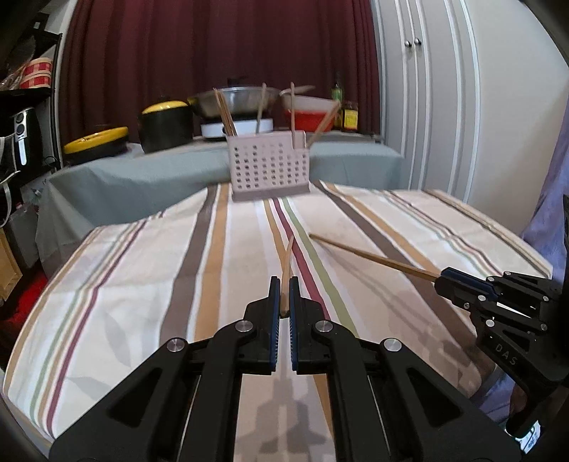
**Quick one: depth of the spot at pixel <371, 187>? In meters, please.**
Roughly 0.693 m.

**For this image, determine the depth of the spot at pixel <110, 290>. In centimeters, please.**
Roughly 21.9 cm.

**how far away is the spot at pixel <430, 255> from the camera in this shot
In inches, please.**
Roughly 11.2 in.

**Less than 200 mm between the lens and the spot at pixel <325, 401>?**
Yes.

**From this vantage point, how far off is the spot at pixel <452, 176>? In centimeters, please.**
Roughly 65.5 cm.

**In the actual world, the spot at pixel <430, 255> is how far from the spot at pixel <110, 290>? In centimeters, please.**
Roughly 47.2 cm.

